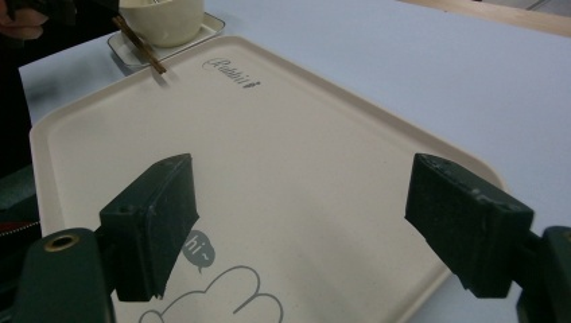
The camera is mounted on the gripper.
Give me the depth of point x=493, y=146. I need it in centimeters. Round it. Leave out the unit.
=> 22
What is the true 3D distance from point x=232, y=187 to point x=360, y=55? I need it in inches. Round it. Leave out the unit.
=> 9
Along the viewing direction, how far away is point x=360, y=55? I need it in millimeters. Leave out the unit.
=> 342
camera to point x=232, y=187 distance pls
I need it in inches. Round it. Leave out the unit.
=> 9
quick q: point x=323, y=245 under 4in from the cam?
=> No.
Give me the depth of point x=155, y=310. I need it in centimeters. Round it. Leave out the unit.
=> 17
